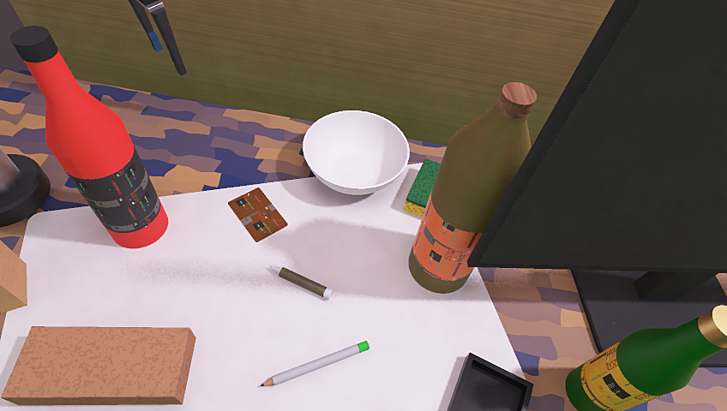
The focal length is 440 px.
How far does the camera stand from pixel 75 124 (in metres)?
0.439

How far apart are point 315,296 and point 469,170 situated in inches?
11.04

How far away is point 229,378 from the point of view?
0.516 meters

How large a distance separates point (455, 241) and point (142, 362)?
1.219 feet

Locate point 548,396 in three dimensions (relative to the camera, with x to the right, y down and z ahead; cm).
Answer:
(22.5, 23.4, 53.6)

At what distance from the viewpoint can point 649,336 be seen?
42.3 cm

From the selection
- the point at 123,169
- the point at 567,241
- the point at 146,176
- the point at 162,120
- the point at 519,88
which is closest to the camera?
the point at 519,88

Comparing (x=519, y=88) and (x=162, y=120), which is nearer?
(x=519, y=88)

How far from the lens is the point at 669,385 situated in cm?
41.1

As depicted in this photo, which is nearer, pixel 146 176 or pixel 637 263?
pixel 637 263

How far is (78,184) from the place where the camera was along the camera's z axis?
49.5 cm

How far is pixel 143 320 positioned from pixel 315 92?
557 millimetres

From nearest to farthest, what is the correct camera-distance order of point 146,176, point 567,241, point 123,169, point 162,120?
point 567,241 → point 123,169 → point 146,176 → point 162,120

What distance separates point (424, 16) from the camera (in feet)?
2.455

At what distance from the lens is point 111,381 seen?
46.9 centimetres

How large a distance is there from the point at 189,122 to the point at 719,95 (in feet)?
2.330

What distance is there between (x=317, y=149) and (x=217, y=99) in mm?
397

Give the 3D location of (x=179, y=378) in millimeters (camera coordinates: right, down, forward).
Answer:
(-201, 189, 480)

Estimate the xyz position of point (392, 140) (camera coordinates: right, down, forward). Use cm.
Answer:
(4.7, -10.6, 71.7)

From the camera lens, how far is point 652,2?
0.252 meters

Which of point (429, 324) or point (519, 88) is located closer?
point (519, 88)

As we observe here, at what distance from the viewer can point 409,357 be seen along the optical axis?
54.8cm

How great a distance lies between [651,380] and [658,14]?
33.5 centimetres
